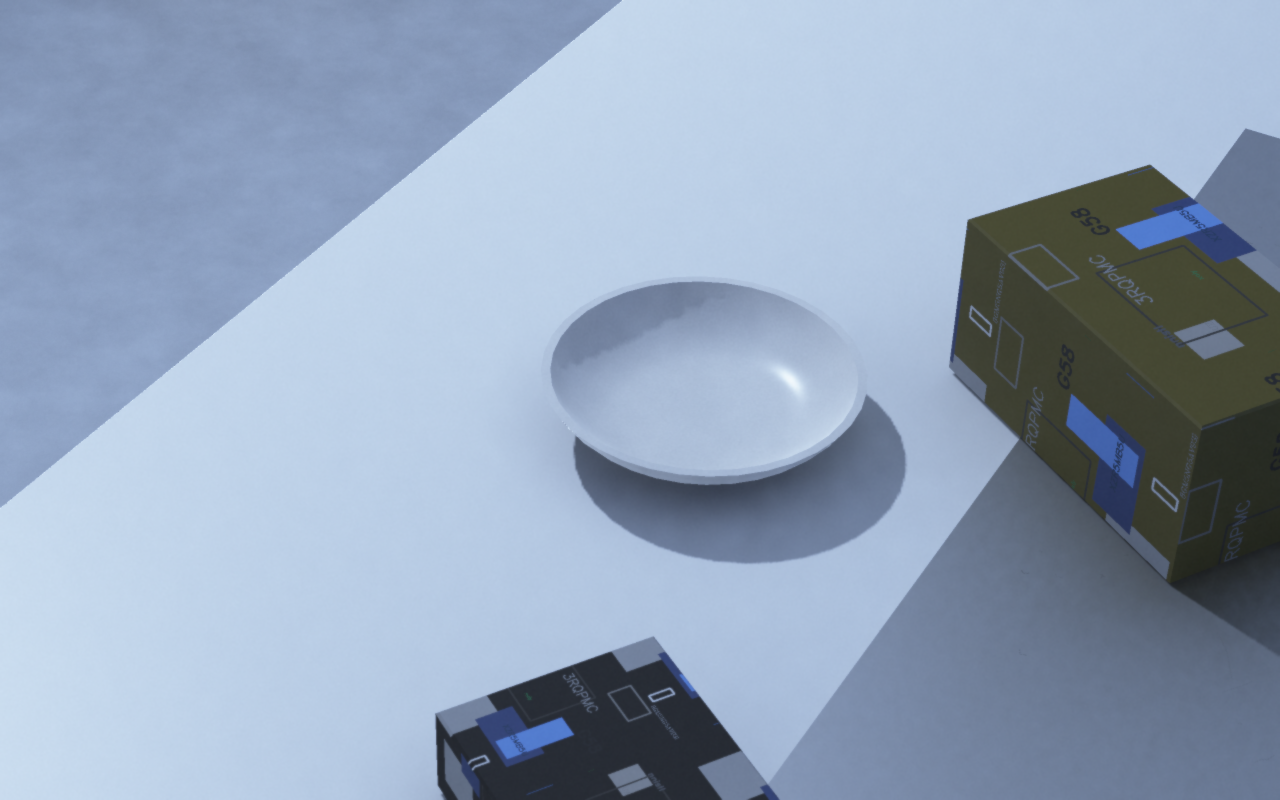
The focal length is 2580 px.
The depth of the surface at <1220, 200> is 0.951 metres.
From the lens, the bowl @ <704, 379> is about 0.853 metres away.
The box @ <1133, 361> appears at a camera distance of 0.770 metres.
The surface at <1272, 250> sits 0.926 metres from the camera.
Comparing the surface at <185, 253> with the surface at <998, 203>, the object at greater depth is the surface at <185, 253>.
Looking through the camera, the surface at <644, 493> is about 0.813 metres away.
